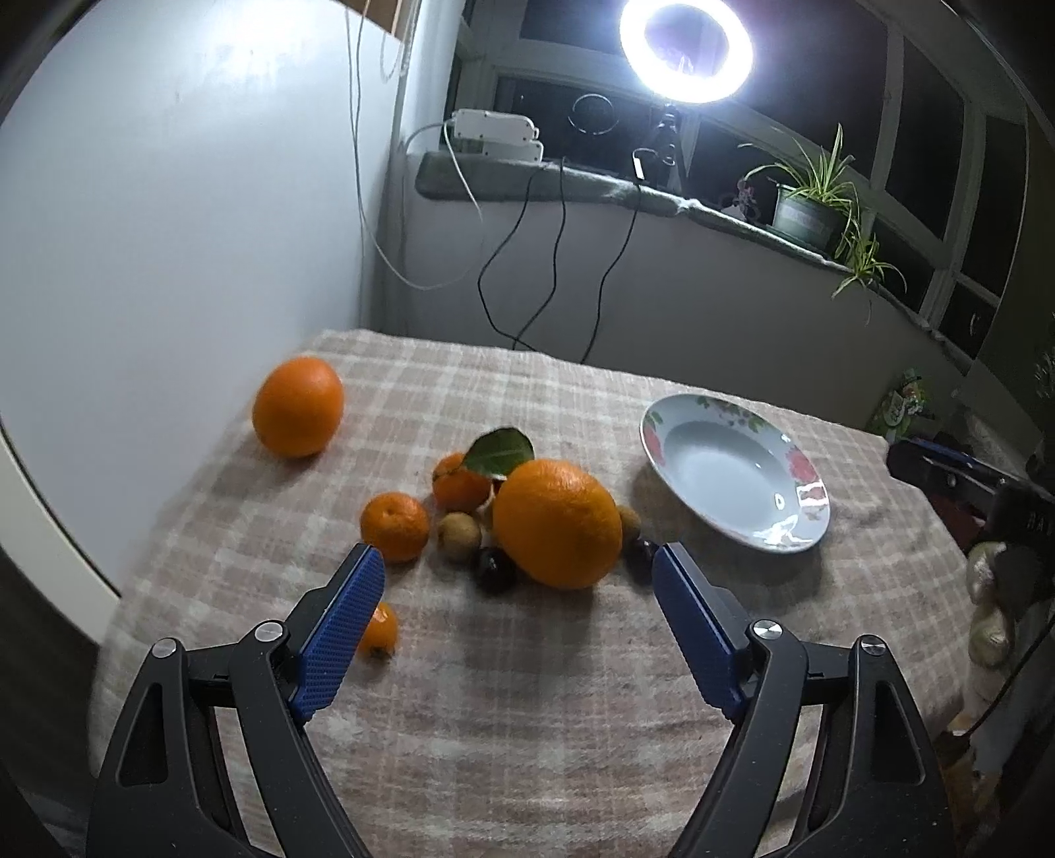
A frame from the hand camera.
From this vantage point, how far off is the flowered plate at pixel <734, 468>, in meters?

0.319 m.

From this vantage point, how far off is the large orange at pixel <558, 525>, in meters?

0.182 m.

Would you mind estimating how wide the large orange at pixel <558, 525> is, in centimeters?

6.8 cm.

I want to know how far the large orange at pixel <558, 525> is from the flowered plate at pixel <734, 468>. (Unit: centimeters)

21.8 cm.

